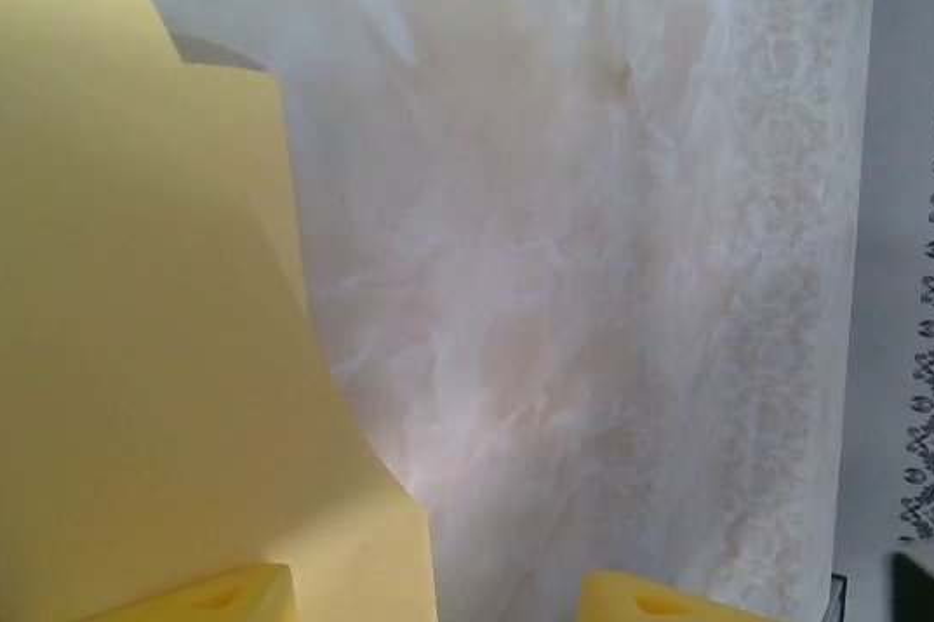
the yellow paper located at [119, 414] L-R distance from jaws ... 1.4 in to the left
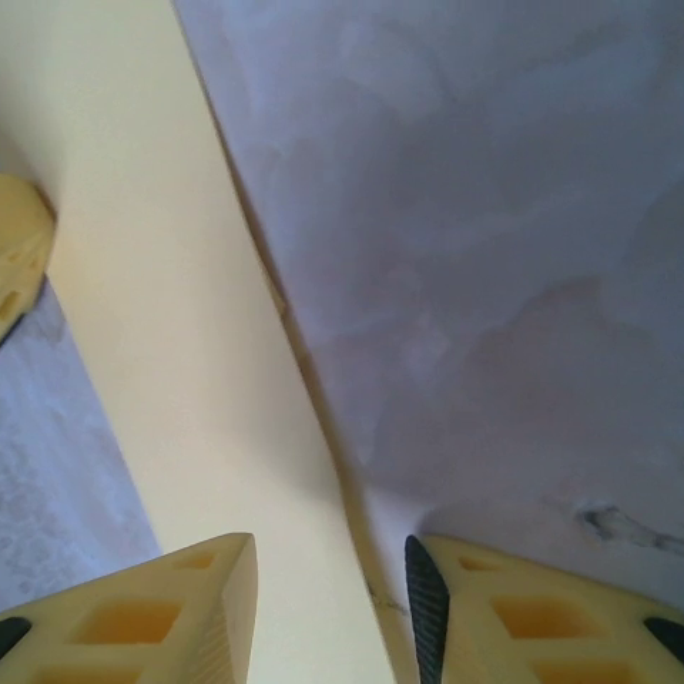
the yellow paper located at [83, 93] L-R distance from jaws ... 2.1 in to the left
